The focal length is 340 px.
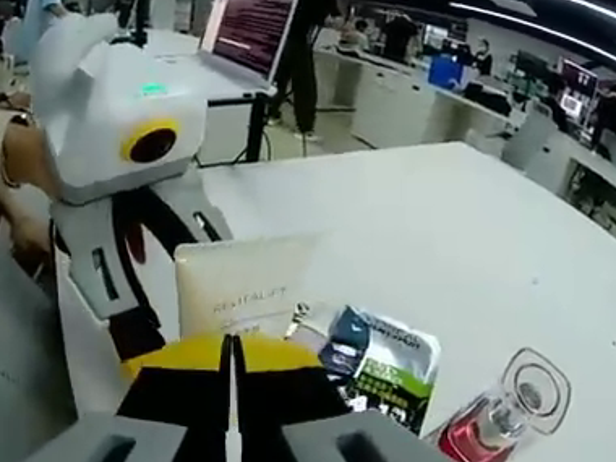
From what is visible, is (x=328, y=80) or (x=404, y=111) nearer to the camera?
(x=404, y=111)

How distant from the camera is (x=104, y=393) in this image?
21.4cm

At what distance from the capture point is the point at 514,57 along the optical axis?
4438mm

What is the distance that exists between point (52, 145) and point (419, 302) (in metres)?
0.388

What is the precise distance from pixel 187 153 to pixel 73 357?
0.693 feet

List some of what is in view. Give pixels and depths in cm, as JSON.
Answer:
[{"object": "lit monitor", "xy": [256, 15], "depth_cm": 55.1}]

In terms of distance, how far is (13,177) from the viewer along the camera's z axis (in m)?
0.163

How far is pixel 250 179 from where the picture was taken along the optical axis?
1.846 feet

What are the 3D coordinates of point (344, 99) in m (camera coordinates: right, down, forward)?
(0.465, -1.495, 3.763)

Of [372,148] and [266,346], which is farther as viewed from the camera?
[372,148]

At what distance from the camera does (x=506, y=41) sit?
442.1 centimetres

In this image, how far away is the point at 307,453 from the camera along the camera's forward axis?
5.3 centimetres

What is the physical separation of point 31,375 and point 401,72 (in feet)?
10.194

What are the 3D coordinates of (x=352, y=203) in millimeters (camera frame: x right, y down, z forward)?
(74, -44, 560)

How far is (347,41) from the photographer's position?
370.7 centimetres

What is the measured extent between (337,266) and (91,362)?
29.0 cm

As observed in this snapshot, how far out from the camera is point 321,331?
0.963ft

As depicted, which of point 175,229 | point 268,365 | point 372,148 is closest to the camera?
point 268,365
